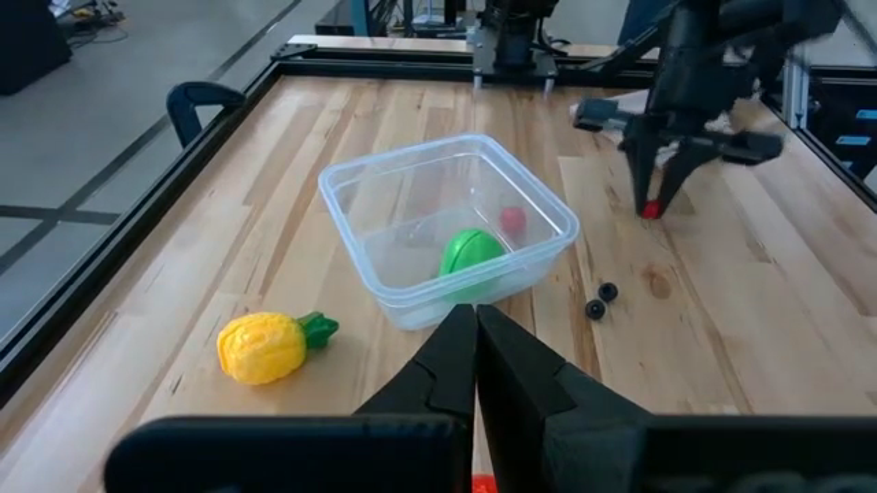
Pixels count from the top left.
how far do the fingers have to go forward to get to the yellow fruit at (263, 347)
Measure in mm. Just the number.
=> 153
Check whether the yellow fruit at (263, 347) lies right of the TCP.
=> No
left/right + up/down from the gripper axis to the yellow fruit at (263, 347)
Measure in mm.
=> left by 127 and down by 102
